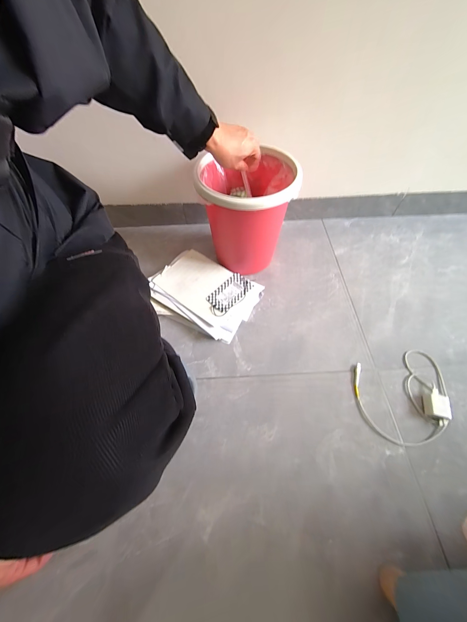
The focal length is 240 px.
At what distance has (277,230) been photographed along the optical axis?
0.660 meters

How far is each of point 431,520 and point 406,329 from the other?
42.1cm

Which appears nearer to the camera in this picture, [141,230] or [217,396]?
[217,396]

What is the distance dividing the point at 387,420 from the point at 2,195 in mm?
726

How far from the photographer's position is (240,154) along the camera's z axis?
18.40 inches

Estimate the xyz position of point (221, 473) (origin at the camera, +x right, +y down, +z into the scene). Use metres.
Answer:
(-0.026, 0.343, 0.496)

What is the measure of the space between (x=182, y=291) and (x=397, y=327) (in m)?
0.624

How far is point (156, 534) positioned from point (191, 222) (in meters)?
0.889

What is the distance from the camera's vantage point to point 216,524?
1.498 feet

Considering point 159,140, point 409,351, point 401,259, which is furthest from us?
point 401,259

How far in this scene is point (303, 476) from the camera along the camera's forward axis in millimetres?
491

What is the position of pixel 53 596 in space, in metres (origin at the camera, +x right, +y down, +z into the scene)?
(-0.320, 0.507, 0.419)

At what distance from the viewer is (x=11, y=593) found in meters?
0.420

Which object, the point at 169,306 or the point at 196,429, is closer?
the point at 196,429

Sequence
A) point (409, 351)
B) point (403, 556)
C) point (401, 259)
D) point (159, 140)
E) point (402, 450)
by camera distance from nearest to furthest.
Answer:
point (403, 556) → point (402, 450) → point (159, 140) → point (409, 351) → point (401, 259)

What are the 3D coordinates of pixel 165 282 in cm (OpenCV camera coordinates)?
(-20.6, -8.5, 71.4)

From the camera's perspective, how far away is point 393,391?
579 millimetres

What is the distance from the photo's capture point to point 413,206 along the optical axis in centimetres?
88.6

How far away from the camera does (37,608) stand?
1.351 ft

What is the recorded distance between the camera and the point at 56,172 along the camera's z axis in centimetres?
40.9

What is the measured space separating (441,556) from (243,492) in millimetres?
362

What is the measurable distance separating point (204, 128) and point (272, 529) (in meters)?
0.737

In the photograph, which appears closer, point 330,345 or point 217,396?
point 217,396
